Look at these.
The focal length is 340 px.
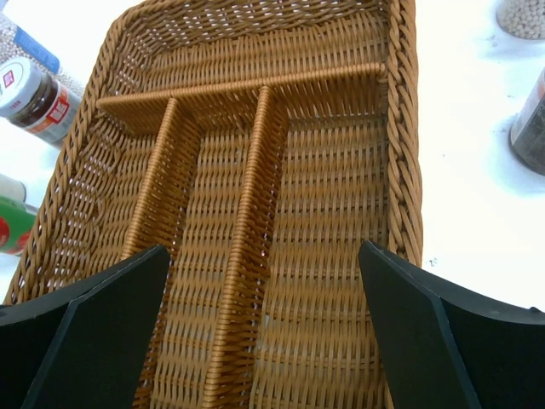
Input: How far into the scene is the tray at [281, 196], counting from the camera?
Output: 27 centimetres
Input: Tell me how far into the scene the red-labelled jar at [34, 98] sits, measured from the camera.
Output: 31 centimetres
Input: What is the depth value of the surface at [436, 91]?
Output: 27 centimetres
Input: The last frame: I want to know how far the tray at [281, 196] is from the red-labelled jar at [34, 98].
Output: 25 centimetres
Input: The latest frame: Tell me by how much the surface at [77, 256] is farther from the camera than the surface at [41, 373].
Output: 23 centimetres
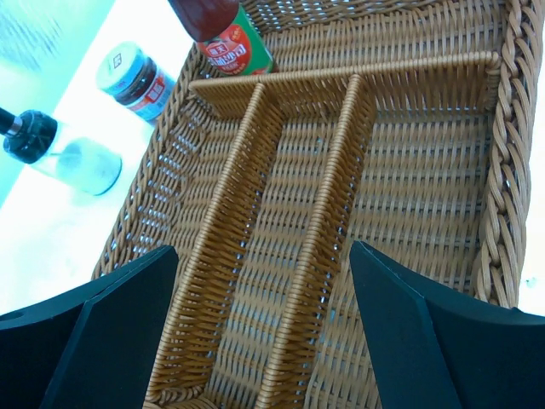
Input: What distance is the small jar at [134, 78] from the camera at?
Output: 34 centimetres
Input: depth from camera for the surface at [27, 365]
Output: 6 centimetres
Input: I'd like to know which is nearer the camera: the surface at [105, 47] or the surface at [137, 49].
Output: The surface at [137, 49]
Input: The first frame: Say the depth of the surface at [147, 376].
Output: 25 centimetres
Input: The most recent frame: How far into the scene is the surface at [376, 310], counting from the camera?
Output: 11 centimetres
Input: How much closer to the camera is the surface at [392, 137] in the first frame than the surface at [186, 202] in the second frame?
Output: 14 centimetres
